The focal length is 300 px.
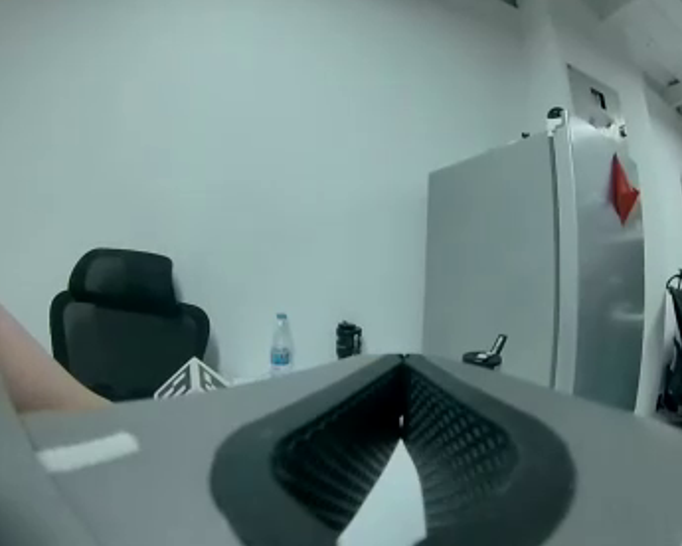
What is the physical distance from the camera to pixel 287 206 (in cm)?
101.9

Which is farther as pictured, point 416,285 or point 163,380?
point 416,285

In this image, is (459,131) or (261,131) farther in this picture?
(459,131)

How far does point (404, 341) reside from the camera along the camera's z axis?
1.113 metres

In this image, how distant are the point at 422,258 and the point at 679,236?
2372 millimetres

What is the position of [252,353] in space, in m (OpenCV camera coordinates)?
(-0.300, 0.271, 1.032)

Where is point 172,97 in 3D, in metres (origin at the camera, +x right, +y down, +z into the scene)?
(-0.638, -0.590, 0.928)

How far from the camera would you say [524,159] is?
0.591 meters

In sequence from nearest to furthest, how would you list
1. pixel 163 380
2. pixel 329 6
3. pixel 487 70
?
pixel 163 380 < pixel 329 6 < pixel 487 70

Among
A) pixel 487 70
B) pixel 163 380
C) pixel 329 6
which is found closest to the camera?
pixel 163 380

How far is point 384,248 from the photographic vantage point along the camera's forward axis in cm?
108.2

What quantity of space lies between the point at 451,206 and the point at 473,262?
0.660ft

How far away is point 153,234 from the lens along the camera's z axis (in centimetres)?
95.8

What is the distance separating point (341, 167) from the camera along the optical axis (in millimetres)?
1037

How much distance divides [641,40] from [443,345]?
276.0 cm

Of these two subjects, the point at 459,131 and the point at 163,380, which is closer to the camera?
the point at 163,380

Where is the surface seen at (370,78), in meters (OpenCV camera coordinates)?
(0.092, -0.772, 1.028)

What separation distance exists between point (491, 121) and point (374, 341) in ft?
3.572

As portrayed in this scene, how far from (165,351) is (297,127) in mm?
846

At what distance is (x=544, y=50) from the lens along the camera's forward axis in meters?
1.001

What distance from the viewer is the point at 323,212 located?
1.039 m

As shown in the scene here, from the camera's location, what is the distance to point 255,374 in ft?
3.413

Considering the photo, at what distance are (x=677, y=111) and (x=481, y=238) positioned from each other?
3364 mm
